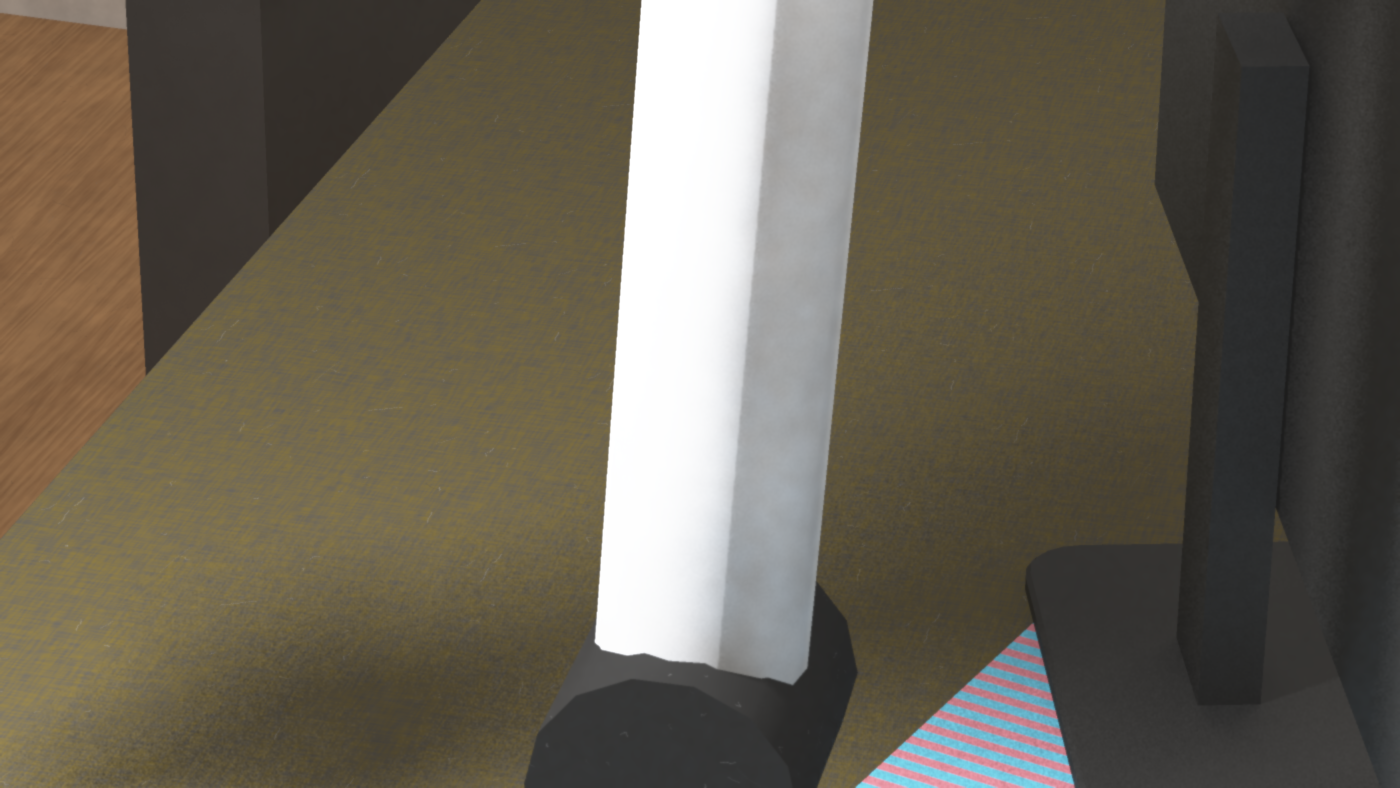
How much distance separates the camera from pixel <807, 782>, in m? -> I'd say 1.37 metres.
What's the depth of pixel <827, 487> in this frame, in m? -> Maybe 1.86 metres.
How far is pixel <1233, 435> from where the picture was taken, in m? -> Roughly 1.62 metres.
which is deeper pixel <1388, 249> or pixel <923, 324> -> Probably pixel <923, 324>.
